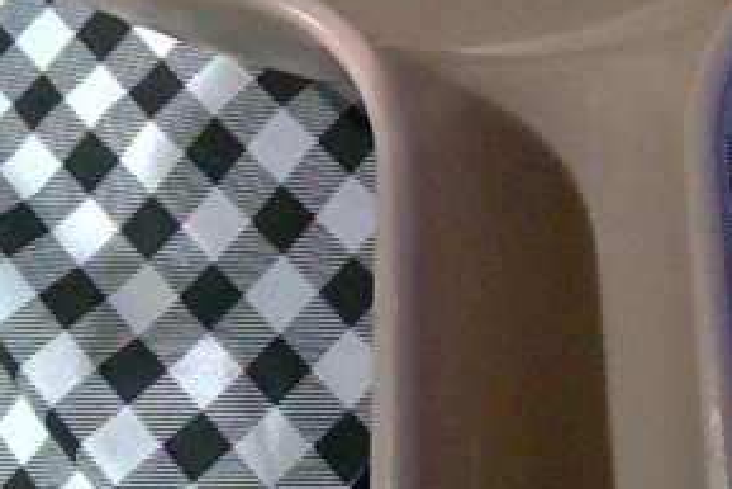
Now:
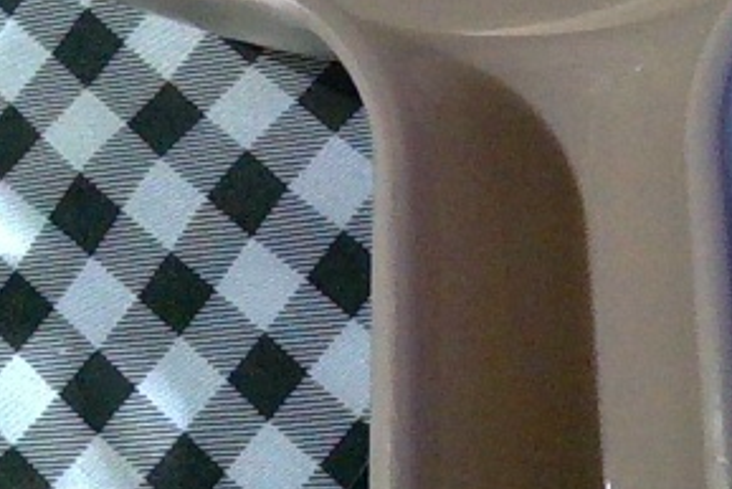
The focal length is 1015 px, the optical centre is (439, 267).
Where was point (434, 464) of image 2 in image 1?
on the gripper
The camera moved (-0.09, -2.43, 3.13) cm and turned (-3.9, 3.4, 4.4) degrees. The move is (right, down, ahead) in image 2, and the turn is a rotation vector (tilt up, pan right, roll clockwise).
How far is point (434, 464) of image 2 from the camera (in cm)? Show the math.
In image 1: it moves with the camera, so can't triangulate
Depth ~ 7.8 cm
